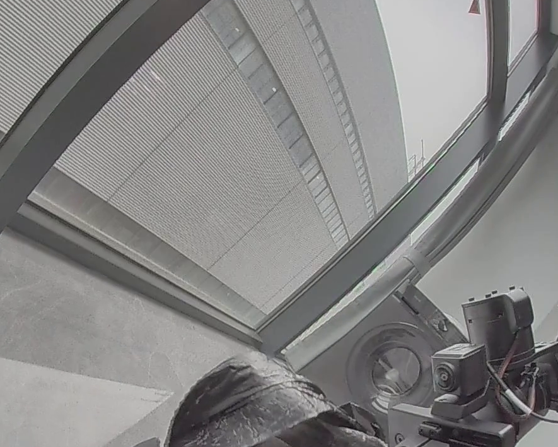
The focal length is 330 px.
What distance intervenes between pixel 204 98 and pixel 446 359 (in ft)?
2.40

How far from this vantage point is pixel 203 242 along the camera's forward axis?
1.06 meters

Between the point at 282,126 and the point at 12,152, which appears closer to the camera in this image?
the point at 12,152

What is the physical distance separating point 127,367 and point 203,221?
1.776 feet

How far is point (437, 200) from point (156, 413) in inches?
58.11

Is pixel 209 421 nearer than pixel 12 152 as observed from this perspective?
Yes

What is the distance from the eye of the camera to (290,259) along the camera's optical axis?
142.6cm

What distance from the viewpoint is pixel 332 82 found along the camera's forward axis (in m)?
1.00

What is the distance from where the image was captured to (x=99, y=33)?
0.51 metres

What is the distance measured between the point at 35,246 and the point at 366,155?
46.55 inches

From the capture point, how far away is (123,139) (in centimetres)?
69.2

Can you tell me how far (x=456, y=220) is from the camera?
5.495 ft

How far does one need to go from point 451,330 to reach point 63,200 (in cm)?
157.6

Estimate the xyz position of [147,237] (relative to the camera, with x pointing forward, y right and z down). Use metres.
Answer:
(0.906, -0.381, 0.037)

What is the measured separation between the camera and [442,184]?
5.064ft

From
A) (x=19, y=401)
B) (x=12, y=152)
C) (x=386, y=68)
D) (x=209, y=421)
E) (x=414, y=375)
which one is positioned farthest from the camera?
(x=414, y=375)

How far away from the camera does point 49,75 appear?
514 mm

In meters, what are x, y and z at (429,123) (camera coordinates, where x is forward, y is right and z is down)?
(1.564, 0.727, -0.472)

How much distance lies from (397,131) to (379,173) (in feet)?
0.63

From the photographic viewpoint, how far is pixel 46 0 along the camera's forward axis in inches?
17.36

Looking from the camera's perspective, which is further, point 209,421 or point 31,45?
point 31,45

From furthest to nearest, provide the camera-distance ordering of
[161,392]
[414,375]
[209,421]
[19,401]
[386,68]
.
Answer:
1. [414,375]
2. [386,68]
3. [161,392]
4. [19,401]
5. [209,421]

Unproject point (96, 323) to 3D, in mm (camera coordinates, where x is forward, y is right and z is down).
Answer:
(575, -369, 206)
